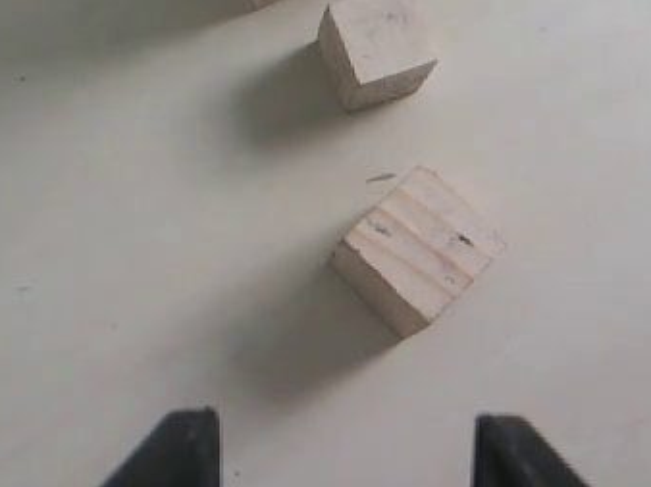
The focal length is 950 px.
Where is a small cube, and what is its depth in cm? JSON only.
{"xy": [420, 245], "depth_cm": 38.2}
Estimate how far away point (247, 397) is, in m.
0.406
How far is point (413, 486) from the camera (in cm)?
40.9
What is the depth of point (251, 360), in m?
0.410
